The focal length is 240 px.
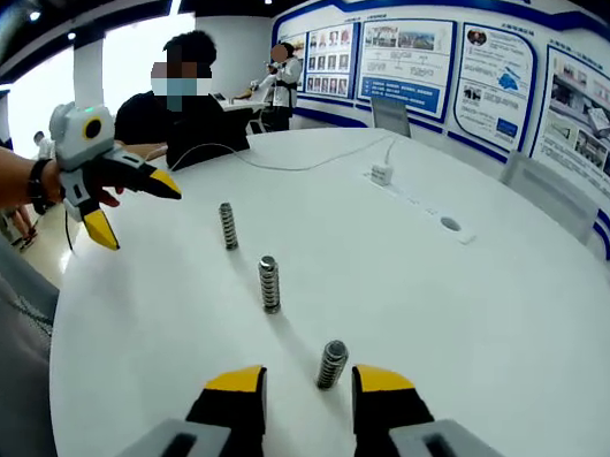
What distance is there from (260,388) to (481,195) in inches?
26.26

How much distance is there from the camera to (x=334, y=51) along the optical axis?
254.2cm

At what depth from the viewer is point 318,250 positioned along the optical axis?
11.27 inches

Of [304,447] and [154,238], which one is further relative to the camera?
[154,238]

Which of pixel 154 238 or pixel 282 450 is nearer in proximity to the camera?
pixel 282 450

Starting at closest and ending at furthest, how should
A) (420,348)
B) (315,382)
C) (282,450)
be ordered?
(282,450) → (315,382) → (420,348)

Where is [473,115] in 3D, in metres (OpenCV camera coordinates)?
(1.363, -0.975, 1.482)

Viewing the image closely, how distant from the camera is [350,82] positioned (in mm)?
2532

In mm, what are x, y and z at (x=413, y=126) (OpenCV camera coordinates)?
(1041, -1023, 2047)

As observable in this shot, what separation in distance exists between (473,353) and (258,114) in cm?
236.9

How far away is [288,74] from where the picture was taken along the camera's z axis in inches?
86.01

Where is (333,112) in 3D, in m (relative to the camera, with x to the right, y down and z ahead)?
(0.366, -1.567, 2.975)

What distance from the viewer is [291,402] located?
140 mm

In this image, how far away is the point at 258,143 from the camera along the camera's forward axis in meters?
0.701

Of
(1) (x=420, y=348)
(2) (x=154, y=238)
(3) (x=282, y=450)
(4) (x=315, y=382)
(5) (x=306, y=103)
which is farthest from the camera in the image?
(5) (x=306, y=103)

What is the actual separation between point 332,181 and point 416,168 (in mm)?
288

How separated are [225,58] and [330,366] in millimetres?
4721

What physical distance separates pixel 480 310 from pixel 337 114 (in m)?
3.148

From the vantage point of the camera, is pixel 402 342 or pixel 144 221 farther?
pixel 144 221

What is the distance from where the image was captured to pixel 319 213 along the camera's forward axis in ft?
1.175

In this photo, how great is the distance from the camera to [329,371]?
0.418 ft

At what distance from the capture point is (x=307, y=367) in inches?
6.48

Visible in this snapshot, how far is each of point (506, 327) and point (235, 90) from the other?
4.652 meters
